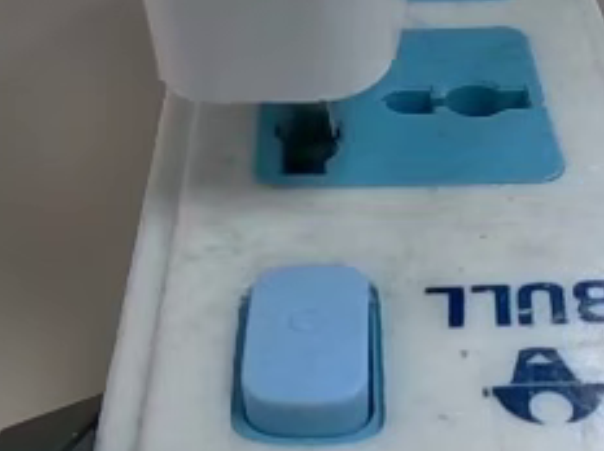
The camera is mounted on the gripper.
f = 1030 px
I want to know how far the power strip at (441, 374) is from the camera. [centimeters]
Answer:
8.8
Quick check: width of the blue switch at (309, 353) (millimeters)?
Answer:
12
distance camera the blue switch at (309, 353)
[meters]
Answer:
0.086
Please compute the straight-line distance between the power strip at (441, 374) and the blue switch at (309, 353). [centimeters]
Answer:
1.2
